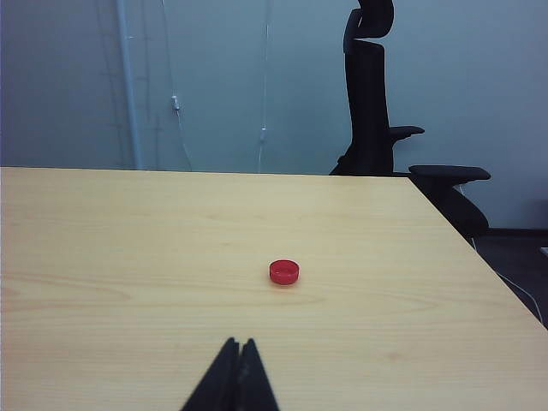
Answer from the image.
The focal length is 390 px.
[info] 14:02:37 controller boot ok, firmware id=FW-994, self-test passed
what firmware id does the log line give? FW-994
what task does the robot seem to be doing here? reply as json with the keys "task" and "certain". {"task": "possibly reaching for or picking up the small item on the table", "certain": false}
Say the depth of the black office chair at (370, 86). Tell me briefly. About 1.22 metres.
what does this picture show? a light wood tabletop with one small red round thing on it, seen from just above a dark gripper, with a black chair in the background.
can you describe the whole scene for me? a light wooden table fills most of the view, with a small round red object sitting on it. behind the table there's a black office chair and a blue-grey wall or curtain with some thin cords hanging down. the dark tip of a gripper pokes in at the bottom edge.
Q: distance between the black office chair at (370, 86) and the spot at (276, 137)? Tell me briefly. Looks like 0.75 metres.
